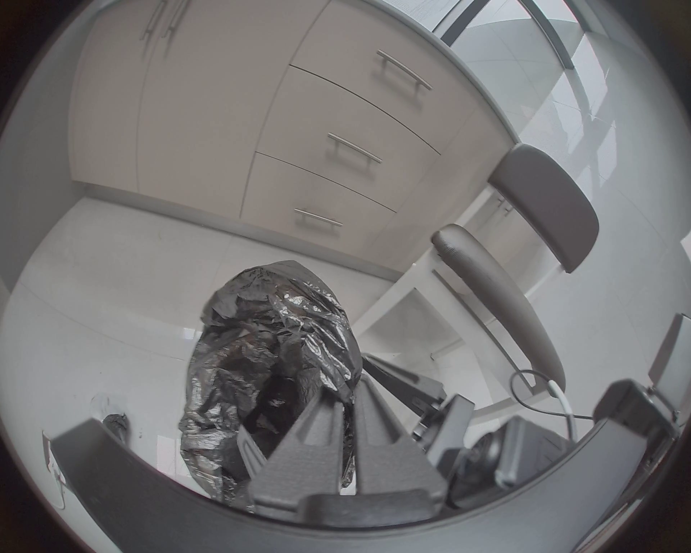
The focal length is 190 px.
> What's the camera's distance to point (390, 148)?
Point (390, 148) appears at a camera distance of 42.4 centimeters.
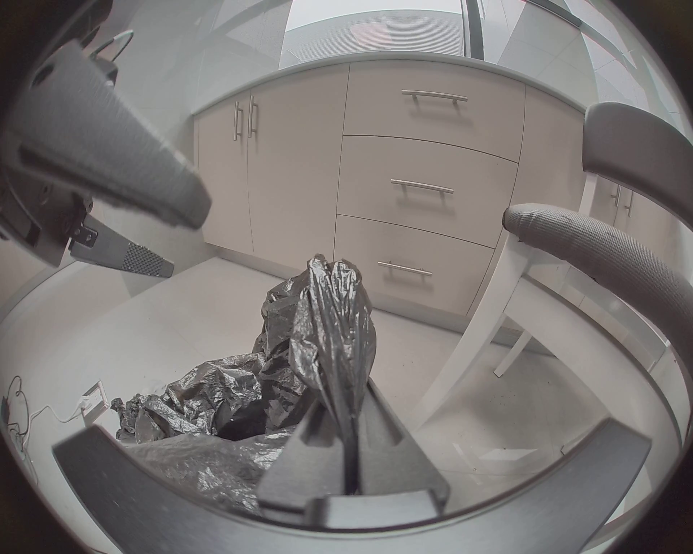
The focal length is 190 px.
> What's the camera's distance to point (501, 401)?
Point (501, 401) appears at a camera distance of 36.3 centimeters.
